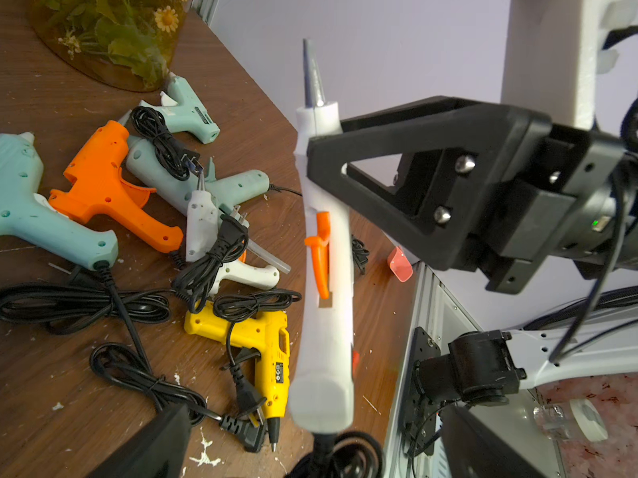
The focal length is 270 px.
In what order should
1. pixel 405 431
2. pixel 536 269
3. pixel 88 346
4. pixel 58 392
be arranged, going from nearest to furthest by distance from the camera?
pixel 536 269, pixel 58 392, pixel 88 346, pixel 405 431

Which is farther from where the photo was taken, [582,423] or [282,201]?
[582,423]

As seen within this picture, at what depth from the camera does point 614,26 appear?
118 mm

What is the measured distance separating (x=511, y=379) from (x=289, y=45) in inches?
26.16

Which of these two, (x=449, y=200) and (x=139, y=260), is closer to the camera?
(x=449, y=200)

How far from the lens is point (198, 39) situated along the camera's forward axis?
52.7 cm

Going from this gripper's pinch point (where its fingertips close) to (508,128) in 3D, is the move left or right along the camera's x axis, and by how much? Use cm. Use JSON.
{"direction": "right", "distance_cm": 7.3}

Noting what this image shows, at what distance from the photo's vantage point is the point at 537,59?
127 millimetres

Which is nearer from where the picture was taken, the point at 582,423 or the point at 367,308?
the point at 367,308

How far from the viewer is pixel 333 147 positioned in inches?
4.74

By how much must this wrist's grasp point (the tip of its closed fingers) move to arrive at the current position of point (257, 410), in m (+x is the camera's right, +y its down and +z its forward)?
(-0.055, 0.094, 0.149)

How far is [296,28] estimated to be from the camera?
0.56 metres

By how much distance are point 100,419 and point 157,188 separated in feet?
0.68

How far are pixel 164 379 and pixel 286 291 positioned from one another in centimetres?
14.0

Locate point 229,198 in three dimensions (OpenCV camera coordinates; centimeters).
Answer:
(-11.2, -4.6, 33.6)

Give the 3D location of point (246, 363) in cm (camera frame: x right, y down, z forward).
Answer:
(-7.9, 12.6, 28.0)

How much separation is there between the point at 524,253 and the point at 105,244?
0.29m

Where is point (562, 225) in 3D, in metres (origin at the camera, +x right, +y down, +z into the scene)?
(0.096, -0.005, 0.110)

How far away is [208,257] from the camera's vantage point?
0.26 meters

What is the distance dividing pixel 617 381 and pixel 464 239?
104.4 cm

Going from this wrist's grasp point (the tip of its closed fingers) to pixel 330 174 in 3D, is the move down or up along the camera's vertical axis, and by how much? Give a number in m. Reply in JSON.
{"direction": "up", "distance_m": 0.084}

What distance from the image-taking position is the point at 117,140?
26.5cm

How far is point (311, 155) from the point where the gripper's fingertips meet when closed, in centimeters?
9.7

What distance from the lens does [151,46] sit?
0.34m

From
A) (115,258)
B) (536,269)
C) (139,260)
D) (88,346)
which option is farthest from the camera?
(139,260)

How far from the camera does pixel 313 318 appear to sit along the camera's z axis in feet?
0.38

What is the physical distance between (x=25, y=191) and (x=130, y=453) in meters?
0.25
